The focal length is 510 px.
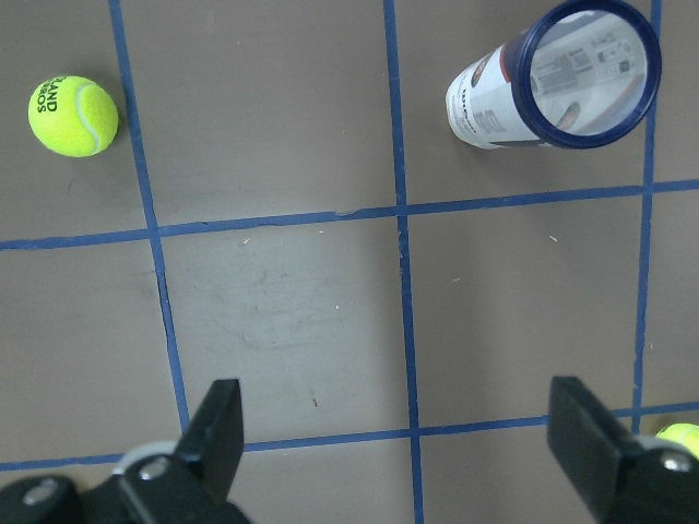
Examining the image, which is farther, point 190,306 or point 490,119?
point 190,306

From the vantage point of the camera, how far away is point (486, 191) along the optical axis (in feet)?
1.602

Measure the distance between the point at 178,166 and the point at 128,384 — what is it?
229 millimetres

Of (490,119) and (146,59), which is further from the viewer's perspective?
(146,59)

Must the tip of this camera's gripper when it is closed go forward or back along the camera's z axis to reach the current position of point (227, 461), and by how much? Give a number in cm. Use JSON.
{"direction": "back", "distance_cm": 3.3}

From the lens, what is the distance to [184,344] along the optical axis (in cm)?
51.2

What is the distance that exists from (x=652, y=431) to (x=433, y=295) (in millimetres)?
291

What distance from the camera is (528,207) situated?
1.619ft

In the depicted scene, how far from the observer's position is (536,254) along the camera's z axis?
50.4cm

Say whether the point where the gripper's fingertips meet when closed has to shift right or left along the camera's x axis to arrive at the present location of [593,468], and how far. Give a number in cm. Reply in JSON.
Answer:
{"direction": "right", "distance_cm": 4.2}

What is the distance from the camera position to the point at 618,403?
0.543m

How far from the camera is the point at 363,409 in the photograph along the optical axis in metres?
0.535

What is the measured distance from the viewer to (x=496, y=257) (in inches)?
19.80

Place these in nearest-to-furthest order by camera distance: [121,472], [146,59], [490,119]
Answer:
[121,472] → [490,119] → [146,59]

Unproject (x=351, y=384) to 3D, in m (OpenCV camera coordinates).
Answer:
(-0.008, 0.129, 0.528)

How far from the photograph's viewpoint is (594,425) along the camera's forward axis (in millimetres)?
115

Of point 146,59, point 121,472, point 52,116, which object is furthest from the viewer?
point 146,59

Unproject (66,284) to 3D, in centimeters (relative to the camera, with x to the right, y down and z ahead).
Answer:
(-28.4, 2.3, 49.4)

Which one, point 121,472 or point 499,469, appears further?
point 499,469

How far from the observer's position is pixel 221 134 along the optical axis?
1.538 ft

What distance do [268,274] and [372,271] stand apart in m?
0.103

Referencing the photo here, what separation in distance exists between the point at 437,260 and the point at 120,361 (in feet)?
1.093

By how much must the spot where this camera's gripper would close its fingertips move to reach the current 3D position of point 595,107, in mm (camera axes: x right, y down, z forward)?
(122, -125, 128)

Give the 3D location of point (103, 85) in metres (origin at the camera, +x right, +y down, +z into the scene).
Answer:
(-0.228, -0.156, 0.455)

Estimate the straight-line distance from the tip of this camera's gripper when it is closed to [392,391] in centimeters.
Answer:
38.5

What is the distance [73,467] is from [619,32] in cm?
61.7

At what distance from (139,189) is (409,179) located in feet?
0.829
